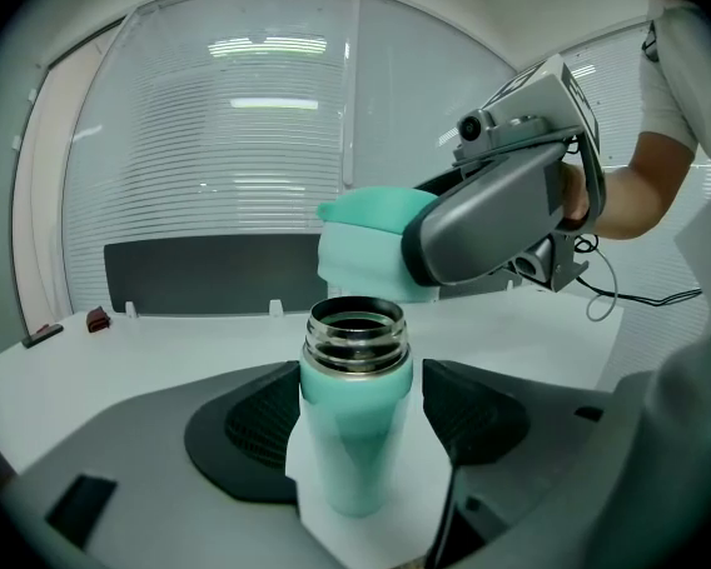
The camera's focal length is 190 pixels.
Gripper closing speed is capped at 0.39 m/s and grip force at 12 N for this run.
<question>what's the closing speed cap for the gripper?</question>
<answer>It's capped at 0.39 m/s.</answer>
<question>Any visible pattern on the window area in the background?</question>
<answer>Yes, the blinds there make thin horizontal stripes.</answer>
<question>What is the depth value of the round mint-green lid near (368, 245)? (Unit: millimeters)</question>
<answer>64 millimetres.</answer>
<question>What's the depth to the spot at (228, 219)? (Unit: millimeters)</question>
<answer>504 millimetres.</answer>
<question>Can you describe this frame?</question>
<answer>A gripper with black pads is around an open mint-green bottle on a white table, while a second hand-held gripper on the right holds the bottle's matching top above it, with glass panels and blinds behind.</answer>
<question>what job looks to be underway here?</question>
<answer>A bottle's top is being taken off or put back on using two grippers.</answer>
